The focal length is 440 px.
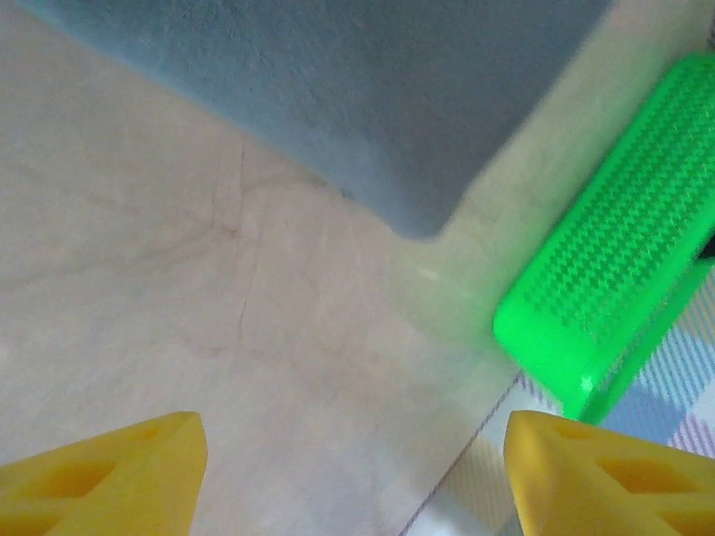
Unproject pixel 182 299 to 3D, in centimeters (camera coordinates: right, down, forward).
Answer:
(-6.1, 1.1, 15.8)

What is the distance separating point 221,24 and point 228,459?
194 millimetres

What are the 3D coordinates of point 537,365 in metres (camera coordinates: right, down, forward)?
(0.150, 0.077, 0.350)

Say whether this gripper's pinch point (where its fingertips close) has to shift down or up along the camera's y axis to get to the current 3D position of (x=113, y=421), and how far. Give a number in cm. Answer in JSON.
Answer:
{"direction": "down", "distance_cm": 2.1}

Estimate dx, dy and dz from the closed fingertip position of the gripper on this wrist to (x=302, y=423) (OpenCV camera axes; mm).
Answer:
(-29, 53, 159)

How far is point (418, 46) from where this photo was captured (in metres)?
0.171

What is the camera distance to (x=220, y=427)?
20.5cm

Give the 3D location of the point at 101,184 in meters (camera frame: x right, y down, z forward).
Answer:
(-0.069, -0.024, 0.121)

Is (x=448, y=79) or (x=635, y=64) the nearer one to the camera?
(x=448, y=79)

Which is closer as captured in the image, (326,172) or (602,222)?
(326,172)

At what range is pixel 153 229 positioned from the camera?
5.41 inches

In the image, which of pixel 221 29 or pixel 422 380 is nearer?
pixel 221 29

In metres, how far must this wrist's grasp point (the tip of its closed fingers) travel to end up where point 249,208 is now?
0.094

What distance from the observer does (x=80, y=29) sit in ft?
0.329

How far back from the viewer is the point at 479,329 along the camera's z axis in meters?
0.372

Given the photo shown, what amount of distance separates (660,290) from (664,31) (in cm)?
20.1

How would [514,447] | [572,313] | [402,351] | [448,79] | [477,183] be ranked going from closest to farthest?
[514,447]
[448,79]
[477,183]
[402,351]
[572,313]

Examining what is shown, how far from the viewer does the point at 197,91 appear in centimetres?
12.6

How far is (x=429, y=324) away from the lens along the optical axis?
300mm

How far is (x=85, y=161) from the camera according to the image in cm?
11.5

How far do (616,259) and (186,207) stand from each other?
31.4 cm

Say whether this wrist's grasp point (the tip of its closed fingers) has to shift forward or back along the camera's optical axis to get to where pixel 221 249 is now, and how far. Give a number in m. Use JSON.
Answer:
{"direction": "forward", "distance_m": 0.066}

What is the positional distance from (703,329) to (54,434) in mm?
678

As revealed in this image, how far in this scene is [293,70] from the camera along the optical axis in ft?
0.469

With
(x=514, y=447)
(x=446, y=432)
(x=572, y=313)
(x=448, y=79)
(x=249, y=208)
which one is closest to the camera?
(x=514, y=447)

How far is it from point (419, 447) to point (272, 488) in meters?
0.188

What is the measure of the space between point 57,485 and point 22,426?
9.2 cm
